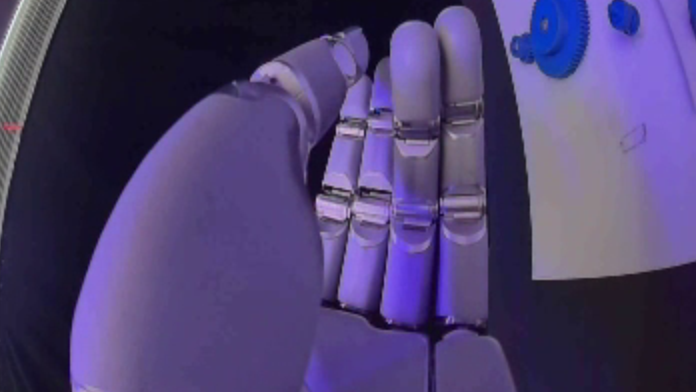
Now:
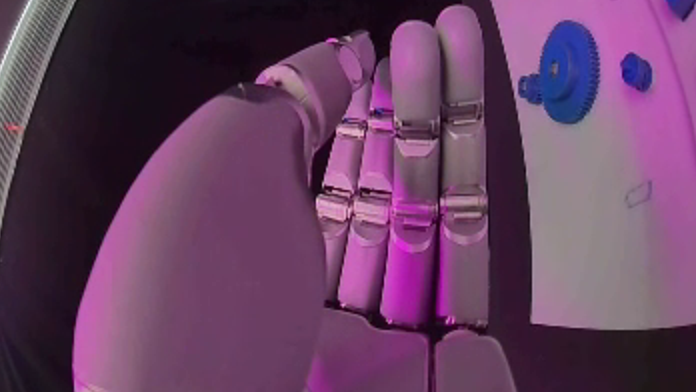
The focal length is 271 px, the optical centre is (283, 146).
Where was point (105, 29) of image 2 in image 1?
[98, 23]
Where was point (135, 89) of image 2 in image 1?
[130, 80]
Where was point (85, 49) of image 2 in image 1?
[79, 44]
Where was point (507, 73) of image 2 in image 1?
[499, 35]
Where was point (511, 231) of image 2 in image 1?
[509, 195]
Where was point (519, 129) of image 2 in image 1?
[512, 88]
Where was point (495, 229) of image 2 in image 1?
[493, 195]
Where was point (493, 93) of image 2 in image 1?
[487, 60]
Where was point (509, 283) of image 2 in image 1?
[509, 247]
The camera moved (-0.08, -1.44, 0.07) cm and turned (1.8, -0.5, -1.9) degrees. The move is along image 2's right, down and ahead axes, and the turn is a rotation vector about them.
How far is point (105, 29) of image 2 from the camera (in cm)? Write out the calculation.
In image 1: (98, 23)
Lens distortion: too large to triangulate
Depth by eye ≈ 98.6 cm
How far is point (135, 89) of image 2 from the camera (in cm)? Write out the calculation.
In image 1: (130, 80)
Lens distortion: too large to triangulate
Depth by eye ≈ 84.0 cm
